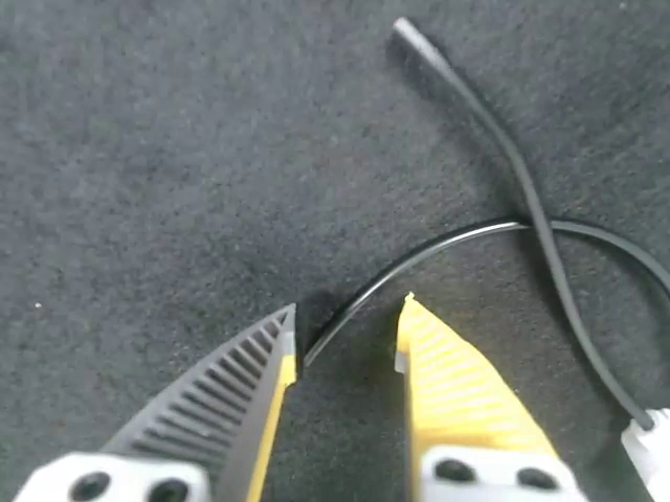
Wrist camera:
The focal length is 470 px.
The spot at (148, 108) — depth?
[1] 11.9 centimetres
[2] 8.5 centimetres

[1] 11.9 centimetres

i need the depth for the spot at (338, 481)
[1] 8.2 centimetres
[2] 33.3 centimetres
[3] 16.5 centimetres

[3] 16.5 centimetres

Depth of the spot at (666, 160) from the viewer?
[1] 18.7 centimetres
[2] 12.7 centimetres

[2] 12.7 centimetres

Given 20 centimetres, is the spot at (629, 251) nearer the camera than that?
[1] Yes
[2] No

[1] Yes

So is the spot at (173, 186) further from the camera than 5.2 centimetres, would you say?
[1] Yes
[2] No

[1] Yes

